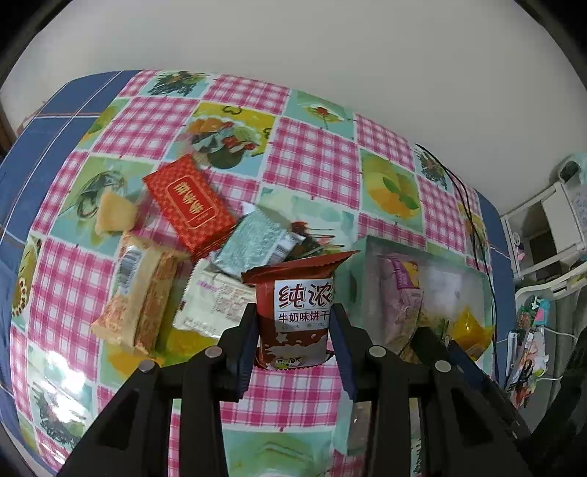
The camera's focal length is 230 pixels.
### Could you estimate how far the spot at (323,108) is from the camera in inches? No need to be exact.
About 13 inches

### Please tell me the depth of the spot at (101,266) as seen from the camera. Give it in inches. No need to be exact.
About 6 inches

### Tell me how far into the scene the spot at (224,134) sits, measured from the camera. Give it in inches. No need to be exact.
About 10 inches

### Give me the range from the camera to the spot at (323,332). Give it in inches. No need to be exact.
About 5 inches

### What is the distance between the camera and the spot at (295,107) in inches? No need to be exact.
About 12 inches

